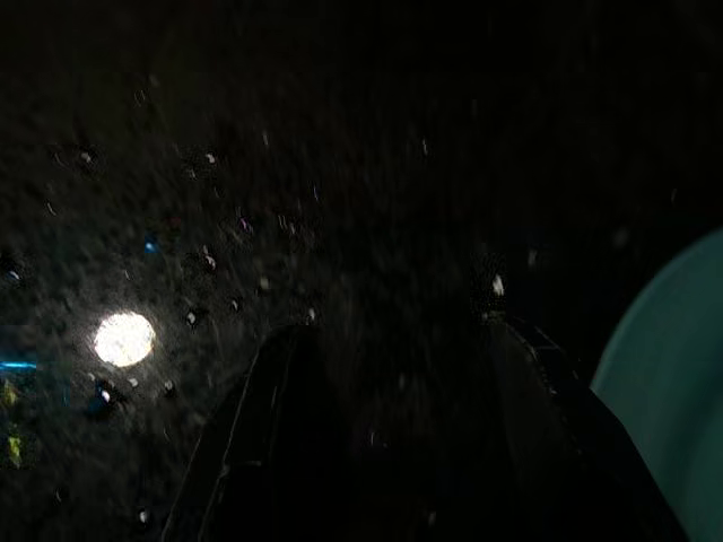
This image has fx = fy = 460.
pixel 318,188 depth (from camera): 166 millimetres
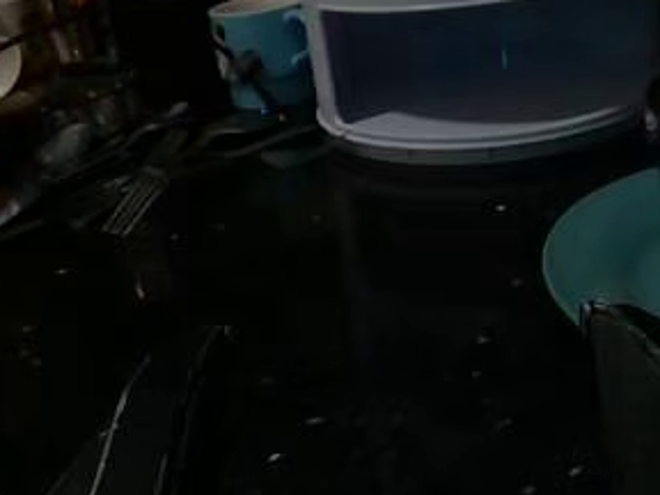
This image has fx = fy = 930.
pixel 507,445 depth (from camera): 321 millimetres
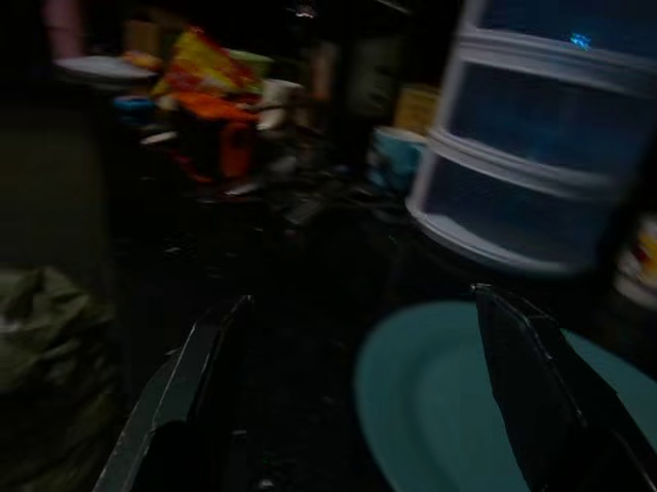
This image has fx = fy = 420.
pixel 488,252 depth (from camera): 484 millimetres
